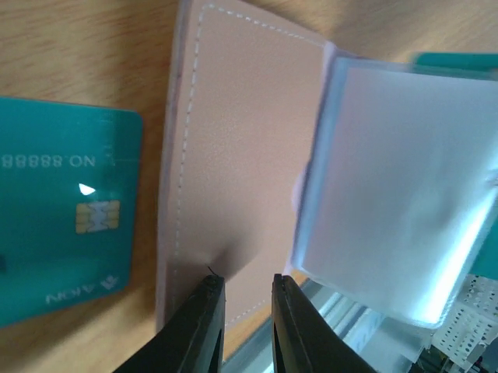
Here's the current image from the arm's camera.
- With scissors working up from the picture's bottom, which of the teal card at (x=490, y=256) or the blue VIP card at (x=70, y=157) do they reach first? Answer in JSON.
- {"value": "the teal card"}
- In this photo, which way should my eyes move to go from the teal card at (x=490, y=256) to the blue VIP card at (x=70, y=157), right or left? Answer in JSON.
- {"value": "left"}
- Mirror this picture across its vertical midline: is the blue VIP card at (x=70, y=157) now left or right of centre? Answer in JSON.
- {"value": "right"}
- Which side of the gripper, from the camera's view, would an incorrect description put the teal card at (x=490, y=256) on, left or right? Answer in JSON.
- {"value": "left"}
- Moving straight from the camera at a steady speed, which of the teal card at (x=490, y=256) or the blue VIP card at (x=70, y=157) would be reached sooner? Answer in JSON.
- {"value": "the blue VIP card"}
